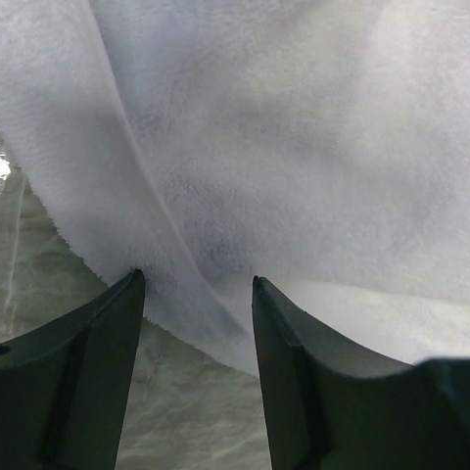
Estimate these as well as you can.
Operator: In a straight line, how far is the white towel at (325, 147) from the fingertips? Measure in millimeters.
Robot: 72 mm from the fingertips.
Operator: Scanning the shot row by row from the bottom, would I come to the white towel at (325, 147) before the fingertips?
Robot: No.
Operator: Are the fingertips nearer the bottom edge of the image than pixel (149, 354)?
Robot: No.
